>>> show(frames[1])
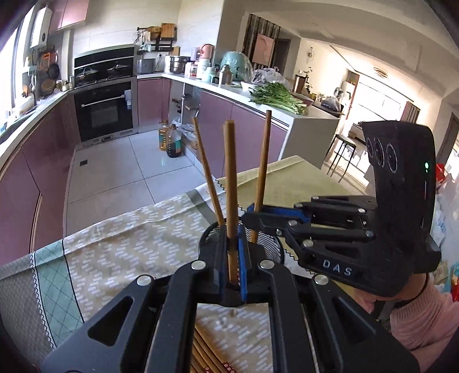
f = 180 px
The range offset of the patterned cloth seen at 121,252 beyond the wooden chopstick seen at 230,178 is 0.11 meters.
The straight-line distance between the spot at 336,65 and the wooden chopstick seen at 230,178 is 6.86 meters.
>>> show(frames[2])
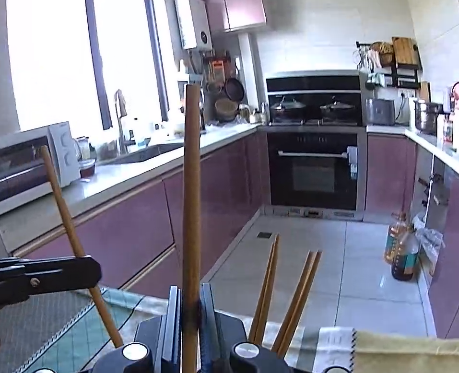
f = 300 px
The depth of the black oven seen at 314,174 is 2.35 meters.
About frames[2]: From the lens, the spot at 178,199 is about 1.35 meters away.
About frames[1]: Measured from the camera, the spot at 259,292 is 0.07 meters away.
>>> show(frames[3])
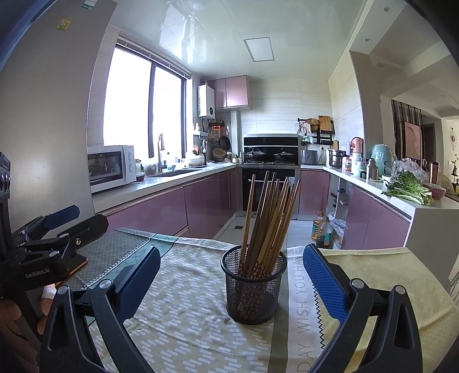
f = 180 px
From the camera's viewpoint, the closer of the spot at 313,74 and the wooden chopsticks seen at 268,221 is the wooden chopsticks seen at 268,221.
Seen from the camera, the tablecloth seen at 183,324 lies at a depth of 0.21 meters.
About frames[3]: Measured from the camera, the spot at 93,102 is 0.83 meters away.
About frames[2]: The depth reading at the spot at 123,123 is 1.66 meters.
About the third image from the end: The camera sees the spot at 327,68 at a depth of 4.08 meters.
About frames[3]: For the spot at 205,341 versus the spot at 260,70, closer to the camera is the spot at 205,341.
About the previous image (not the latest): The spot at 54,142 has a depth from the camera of 0.89 meters.
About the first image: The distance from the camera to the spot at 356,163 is 3.33 meters.
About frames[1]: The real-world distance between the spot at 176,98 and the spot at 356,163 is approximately 3.87 meters.
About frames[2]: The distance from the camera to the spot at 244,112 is 2.75 meters.
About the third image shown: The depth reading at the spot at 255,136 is 2.70 meters.
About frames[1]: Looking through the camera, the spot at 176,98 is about 1.69 meters away.
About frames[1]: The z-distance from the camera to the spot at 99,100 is 1.44 meters.
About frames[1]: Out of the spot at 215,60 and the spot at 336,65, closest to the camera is the spot at 215,60.
